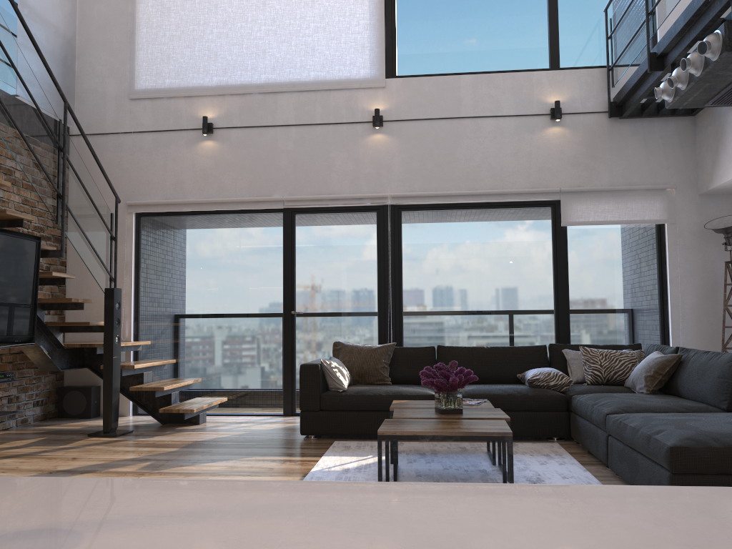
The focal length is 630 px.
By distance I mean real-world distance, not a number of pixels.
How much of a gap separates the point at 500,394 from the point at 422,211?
216cm

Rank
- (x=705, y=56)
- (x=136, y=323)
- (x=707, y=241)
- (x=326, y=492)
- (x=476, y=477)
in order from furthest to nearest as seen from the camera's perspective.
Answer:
(x=136, y=323) > (x=707, y=241) > (x=705, y=56) > (x=476, y=477) > (x=326, y=492)

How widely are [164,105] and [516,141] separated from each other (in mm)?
3552

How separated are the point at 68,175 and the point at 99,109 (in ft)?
6.69

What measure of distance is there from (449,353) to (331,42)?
3.29 m

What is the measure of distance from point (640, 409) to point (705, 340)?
250 centimetres

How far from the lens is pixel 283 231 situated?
6304mm

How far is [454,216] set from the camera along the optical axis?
6177 mm

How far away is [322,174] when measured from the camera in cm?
625

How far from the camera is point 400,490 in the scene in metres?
0.62

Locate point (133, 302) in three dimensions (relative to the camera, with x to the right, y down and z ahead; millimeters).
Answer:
(-2346, 186, 6390)

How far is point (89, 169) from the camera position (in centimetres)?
650

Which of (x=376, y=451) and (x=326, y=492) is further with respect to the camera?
(x=376, y=451)

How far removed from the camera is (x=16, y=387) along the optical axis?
5640mm

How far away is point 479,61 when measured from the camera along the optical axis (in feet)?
20.4

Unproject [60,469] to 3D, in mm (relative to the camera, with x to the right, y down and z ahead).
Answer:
(-1897, 1148, 3934)

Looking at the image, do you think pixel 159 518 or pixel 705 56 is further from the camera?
pixel 705 56

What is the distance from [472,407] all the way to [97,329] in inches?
130

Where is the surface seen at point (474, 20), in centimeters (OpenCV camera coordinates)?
(107, -261, 627)

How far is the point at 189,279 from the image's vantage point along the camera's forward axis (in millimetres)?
6387

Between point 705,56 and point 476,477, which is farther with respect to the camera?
point 705,56

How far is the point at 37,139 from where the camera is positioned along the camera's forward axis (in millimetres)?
4429

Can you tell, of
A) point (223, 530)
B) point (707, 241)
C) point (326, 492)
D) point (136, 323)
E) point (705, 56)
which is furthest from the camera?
point (136, 323)
